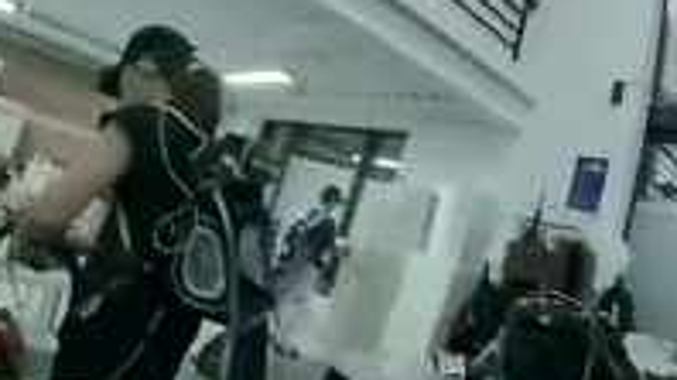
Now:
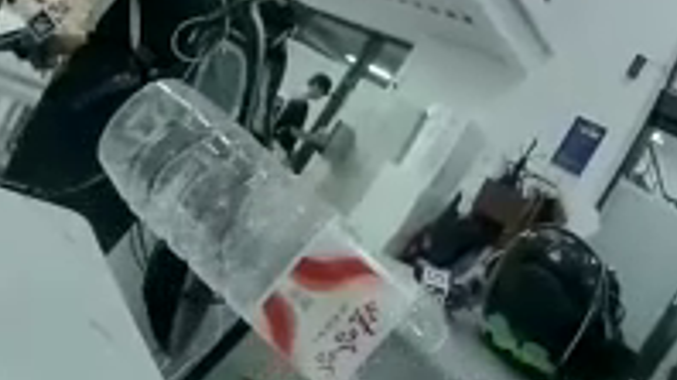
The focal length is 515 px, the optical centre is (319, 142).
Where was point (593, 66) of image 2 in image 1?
[577, 105]
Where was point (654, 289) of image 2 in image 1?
out of view
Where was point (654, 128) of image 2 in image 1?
[655, 143]
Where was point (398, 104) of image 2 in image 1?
[407, 194]
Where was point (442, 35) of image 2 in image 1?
[432, 118]
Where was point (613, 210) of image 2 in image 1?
[640, 234]
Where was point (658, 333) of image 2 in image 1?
out of view
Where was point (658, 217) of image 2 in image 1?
out of view
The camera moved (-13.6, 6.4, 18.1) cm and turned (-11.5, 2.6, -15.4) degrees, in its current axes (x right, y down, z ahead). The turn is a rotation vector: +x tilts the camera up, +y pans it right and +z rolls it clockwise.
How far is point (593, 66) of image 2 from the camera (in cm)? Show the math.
In image 1: (577, 105)
Lens distortion: too large to triangulate
Estimated depth ≈ 410.0 cm
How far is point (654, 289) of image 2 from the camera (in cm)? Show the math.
In image 1: out of view, so can't triangulate
Estimated depth ≈ 343.1 cm
